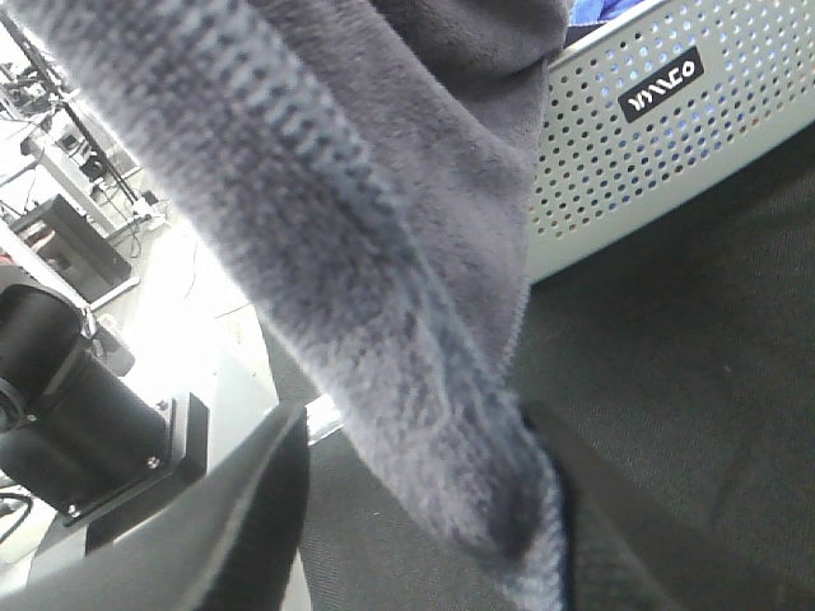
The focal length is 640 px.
Input: Along the gripper's pointing direction, how far is the fingertip plane from the white basket at (613, 172)? I need it in millimeters. Leave out the unit.
Output: 316
Input: My fingers vs the white basket at (613, 172): how far apart, left to right? I need it in millimeters. Leave out the unit. Use signs: + is right.
Output: +142
